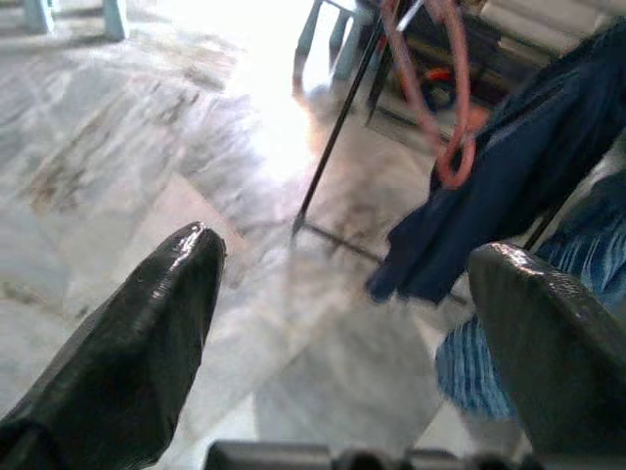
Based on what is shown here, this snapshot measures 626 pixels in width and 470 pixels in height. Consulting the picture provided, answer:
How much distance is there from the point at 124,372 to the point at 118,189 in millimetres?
1111

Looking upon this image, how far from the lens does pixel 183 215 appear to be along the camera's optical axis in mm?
1046

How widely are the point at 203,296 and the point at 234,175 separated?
45.07 inches

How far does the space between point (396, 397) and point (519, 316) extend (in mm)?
876

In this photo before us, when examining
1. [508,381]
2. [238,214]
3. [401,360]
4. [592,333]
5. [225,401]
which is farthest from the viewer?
[238,214]

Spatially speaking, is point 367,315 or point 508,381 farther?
point 367,315

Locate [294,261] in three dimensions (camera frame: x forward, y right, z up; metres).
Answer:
(1.039, -0.045, -0.080)

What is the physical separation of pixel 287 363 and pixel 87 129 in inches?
35.27

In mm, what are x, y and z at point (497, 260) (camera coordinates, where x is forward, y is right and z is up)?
(91, 43, -7)

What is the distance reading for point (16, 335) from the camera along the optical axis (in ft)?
2.513

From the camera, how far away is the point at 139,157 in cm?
114.8

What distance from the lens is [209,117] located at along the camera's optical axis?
1.358 meters

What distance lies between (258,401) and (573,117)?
28.11 inches

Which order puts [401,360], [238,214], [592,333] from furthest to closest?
[238,214], [401,360], [592,333]

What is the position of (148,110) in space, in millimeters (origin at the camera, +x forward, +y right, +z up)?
(1296, -535, 396)

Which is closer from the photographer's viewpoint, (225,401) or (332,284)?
(225,401)

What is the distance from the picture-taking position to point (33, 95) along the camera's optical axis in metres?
1.208

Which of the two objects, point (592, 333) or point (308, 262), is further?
point (308, 262)

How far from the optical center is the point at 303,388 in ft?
2.730

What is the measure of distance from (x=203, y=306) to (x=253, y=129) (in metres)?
1.352

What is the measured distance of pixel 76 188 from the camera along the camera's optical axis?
101.8 cm

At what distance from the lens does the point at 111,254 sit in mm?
921

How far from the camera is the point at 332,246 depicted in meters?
1.110
